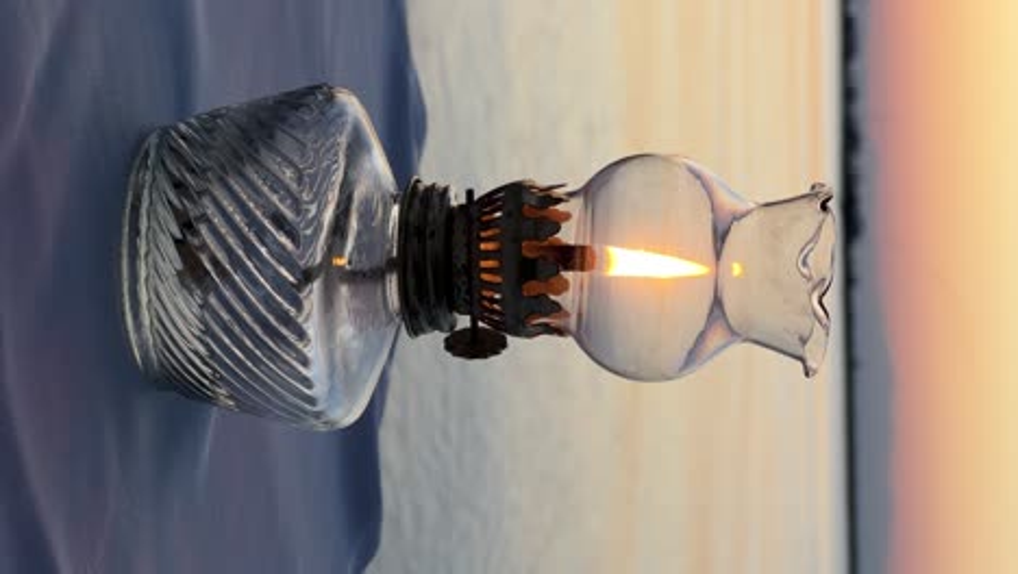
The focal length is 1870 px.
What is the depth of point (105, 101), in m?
0.48
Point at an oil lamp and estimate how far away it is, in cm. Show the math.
Position in the image: (370, 261)
Edges: (122, 255), (827, 275)
Size in the image = √((827 - 122)² + (275 - 255)²) = 705 px
Real size ≈ 19.8 cm
Depth = focal length × real size / size in the image = 1870 × 19.8 / 705 = 52.5 cm
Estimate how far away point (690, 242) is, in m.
0.56
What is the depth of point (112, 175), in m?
0.49
